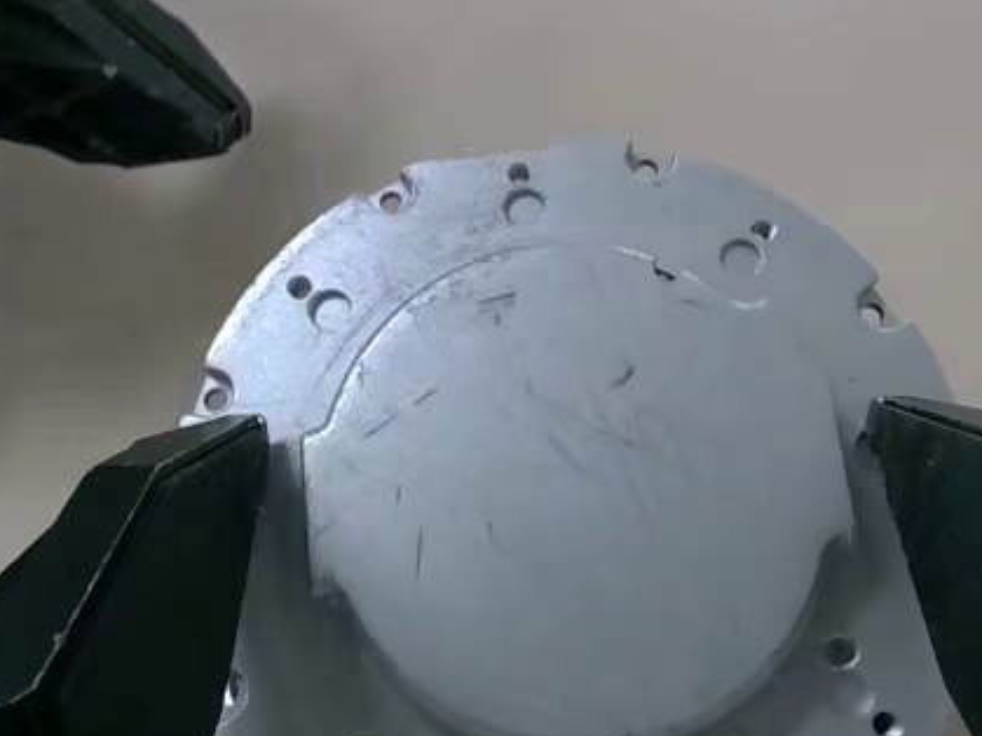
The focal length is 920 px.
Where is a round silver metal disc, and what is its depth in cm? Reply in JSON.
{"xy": [580, 605], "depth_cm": 8.7}
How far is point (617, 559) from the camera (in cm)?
8.8
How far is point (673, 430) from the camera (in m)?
0.09
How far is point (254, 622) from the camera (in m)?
0.10
